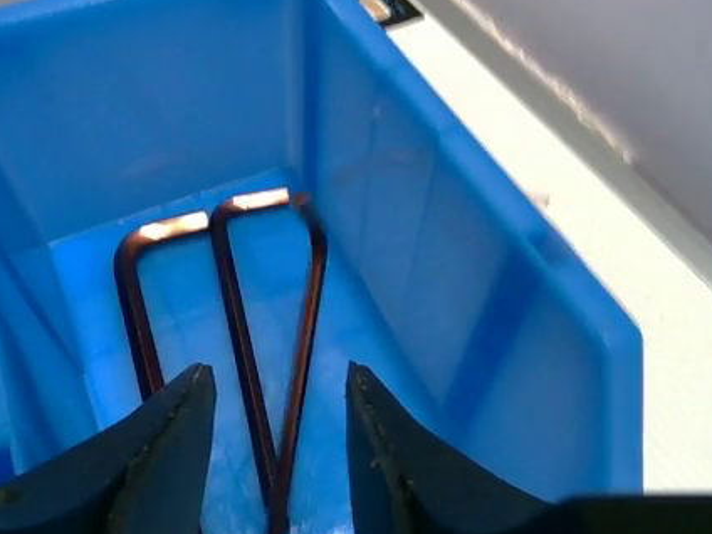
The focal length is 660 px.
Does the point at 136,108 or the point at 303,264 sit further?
the point at 303,264

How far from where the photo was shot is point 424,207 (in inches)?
8.66

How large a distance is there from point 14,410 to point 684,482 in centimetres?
23.8

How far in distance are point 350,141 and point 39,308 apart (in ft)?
0.42

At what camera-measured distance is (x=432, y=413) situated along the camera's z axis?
25.8cm

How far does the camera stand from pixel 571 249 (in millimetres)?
172

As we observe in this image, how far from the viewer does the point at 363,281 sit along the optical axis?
290 mm

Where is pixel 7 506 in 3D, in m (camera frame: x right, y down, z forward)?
(-0.038, 0.026, 0.068)

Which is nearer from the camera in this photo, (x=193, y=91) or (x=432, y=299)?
(x=432, y=299)

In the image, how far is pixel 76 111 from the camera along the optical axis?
25.6 cm

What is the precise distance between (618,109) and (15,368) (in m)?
0.34

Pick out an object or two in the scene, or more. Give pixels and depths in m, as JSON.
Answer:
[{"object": "blue bin", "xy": [507, 299], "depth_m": 0.190}]

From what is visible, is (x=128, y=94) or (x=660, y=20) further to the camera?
(x=660, y=20)

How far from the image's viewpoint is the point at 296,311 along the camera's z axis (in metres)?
0.28

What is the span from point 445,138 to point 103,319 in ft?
0.55

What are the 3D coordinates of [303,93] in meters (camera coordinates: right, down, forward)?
(-0.023, -0.073, 0.283)

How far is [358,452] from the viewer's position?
120 mm

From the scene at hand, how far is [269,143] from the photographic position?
12.37 inches
